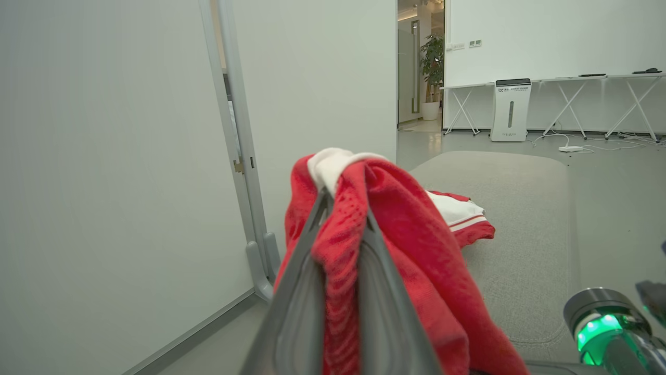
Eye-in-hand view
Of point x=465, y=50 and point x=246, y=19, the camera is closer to point x=246, y=19.
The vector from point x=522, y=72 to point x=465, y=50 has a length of 28 inches.
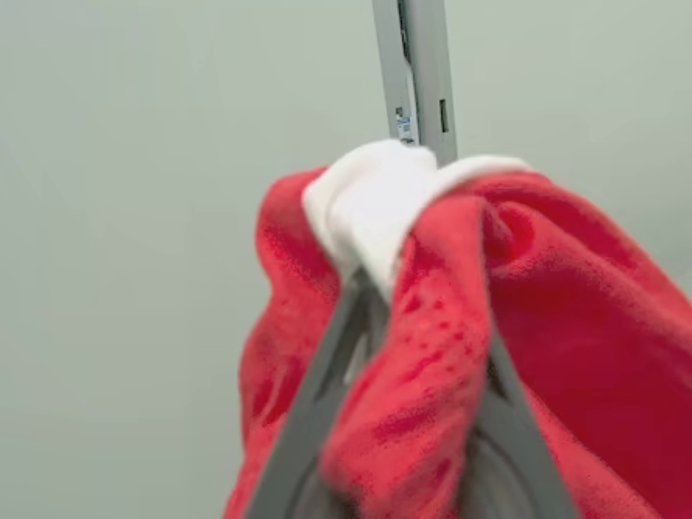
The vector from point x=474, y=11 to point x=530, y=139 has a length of 6 inches.
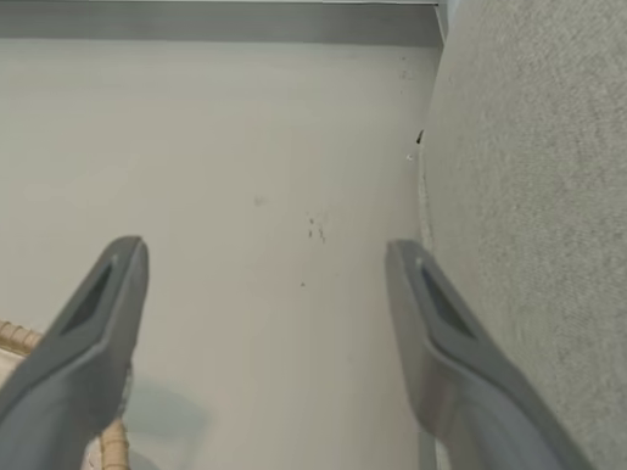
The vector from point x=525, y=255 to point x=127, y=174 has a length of 16 inches.
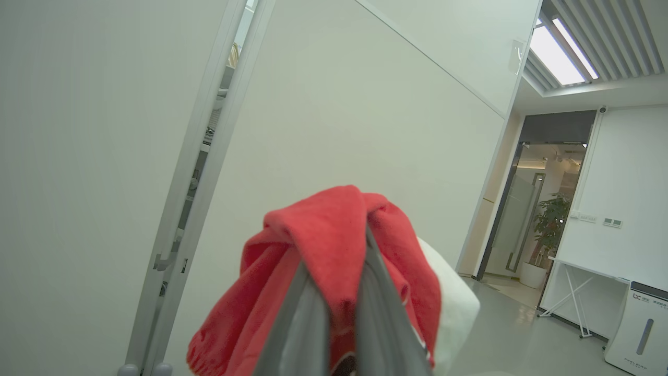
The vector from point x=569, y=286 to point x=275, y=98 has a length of 139 inches.
